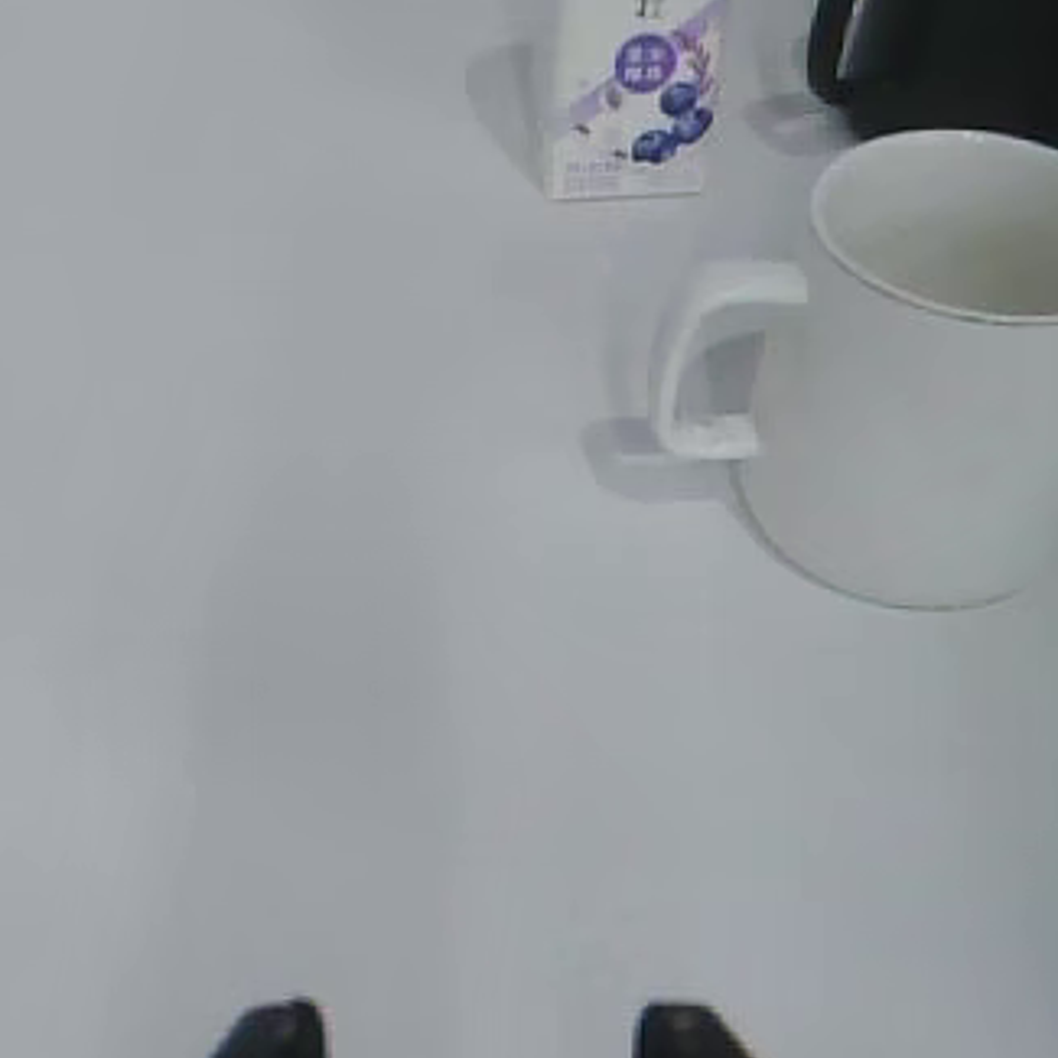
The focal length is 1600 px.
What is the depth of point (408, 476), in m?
0.437
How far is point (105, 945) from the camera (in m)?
0.335
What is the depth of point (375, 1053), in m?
0.319
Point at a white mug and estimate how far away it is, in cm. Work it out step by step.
Pixel: (942, 372)
Edges: (817, 577), (974, 136)
Apparent size = √((974 − 817)² + (577 − 136)²) = 468 px
True size ≈ 11.5 cm
Depth = focal length × true size / apparent size = 1600 × 11.5 / 468 = 39.3 cm
